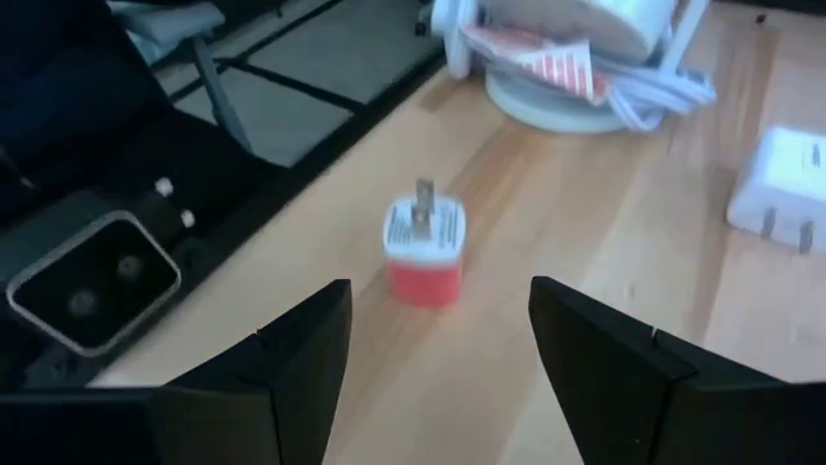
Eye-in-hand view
Operator: In a mirror-image copy of this photo, is the pink-and-white power adapter to the left or right of the white plug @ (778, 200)?
Robot: Right
Operator: Suppose a calibration error shifted a marker from the white plug to the pink-and-white power adapter. In which direction is the shift, right or left?
Robot: Left
